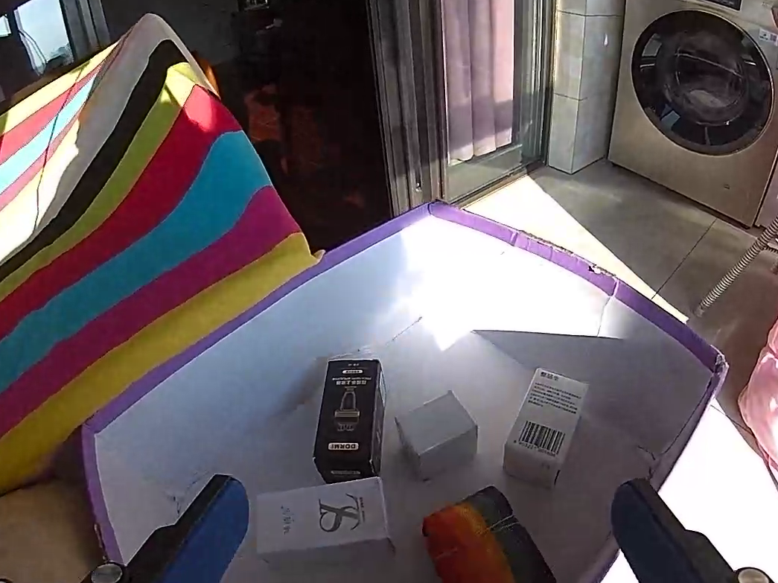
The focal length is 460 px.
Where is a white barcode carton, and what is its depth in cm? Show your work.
Pixel: (546, 426)
Edges: (524, 481), (564, 375)
Size in the image = √((564 − 524)² + (481 − 375)²) = 113 px
Physical size ≈ 7.7 cm
Depth = focal length × physical size / size in the image = 460 × 7.7 / 113 = 31.3 cm
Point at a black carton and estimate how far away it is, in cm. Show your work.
Pixel: (351, 420)
Edges: (318, 418), (382, 423)
Size in the image = √((382 − 318)² + (423 − 418)²) = 64 px
Physical size ≈ 4.4 cm
Depth = focal length × physical size / size in the image = 460 × 4.4 / 64 = 31.6 cm
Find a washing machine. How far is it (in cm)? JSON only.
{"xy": [695, 85], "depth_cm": 107.5}
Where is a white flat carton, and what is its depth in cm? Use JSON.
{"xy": [324, 520], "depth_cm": 25.6}
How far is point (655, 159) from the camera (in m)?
1.339
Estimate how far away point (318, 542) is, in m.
0.246
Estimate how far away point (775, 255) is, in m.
1.150
